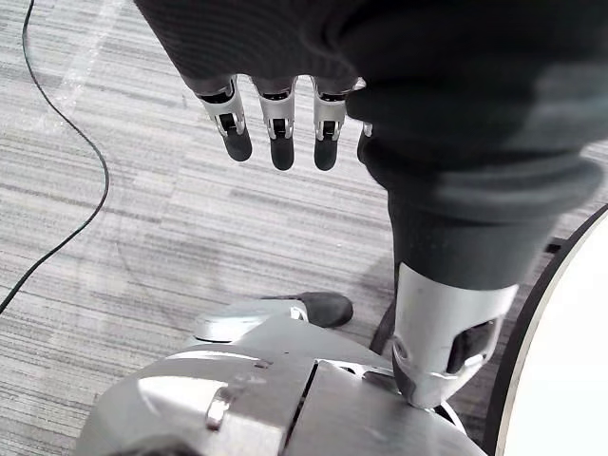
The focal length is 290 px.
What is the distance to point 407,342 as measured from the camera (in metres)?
0.082

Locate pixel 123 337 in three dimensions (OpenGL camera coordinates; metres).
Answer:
(-0.344, -0.185, -0.527)

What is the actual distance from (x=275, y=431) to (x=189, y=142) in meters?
0.655

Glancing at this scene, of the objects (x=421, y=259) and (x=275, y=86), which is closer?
(x=421, y=259)

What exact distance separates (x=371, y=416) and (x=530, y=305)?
0.684ft

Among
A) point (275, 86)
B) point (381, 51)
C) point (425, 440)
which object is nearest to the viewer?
point (381, 51)

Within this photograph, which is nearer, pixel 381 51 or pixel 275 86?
pixel 381 51

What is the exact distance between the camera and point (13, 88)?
66.0cm

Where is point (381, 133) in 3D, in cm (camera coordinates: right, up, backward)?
(1.5, 2.3, -6.3)

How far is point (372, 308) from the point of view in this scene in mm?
560

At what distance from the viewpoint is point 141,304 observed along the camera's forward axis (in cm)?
54.1

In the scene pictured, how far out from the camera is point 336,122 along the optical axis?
0.168m

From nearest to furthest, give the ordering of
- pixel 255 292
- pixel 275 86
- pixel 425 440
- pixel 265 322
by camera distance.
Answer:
pixel 425 440 → pixel 275 86 → pixel 265 322 → pixel 255 292

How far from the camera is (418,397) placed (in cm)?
9.1

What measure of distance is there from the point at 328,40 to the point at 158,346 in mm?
593

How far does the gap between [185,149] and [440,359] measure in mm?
663

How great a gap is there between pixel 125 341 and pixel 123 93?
21.53 inches

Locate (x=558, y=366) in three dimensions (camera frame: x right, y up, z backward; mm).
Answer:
(183, -96, -212)

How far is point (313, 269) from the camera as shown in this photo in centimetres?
57.1

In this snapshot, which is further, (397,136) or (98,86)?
(98,86)

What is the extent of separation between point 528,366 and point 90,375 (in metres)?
0.651

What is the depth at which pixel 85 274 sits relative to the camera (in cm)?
55.5

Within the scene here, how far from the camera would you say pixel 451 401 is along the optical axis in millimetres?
526
